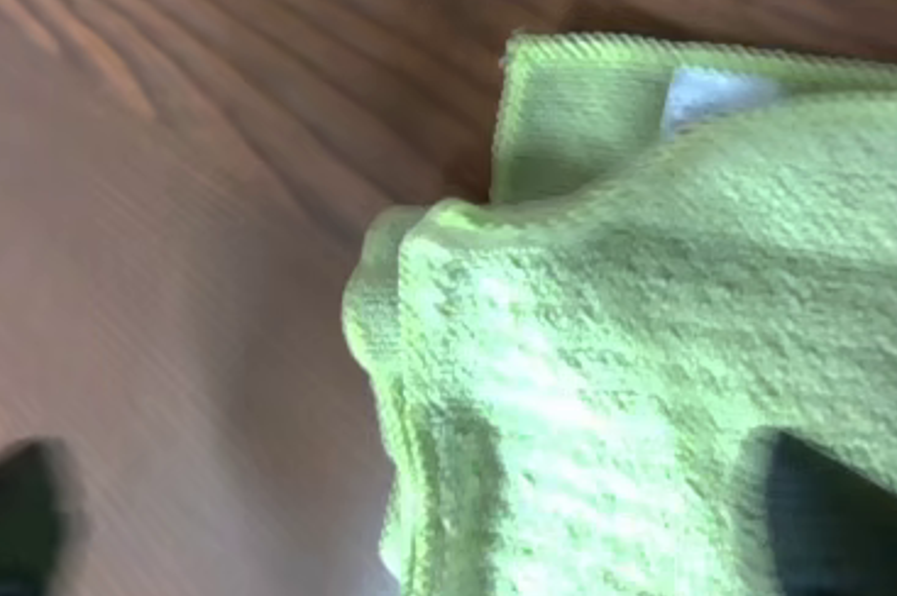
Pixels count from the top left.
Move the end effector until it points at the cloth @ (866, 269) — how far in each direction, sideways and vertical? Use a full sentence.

Before approaching the cloth @ (866, 269), the arm must first move 7.4 cm right and 1.1 cm up.

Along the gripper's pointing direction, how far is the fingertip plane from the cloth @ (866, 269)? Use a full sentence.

The forward distance from the fingertips along the tool axis to the cloth @ (866, 269) is 3.7 cm.

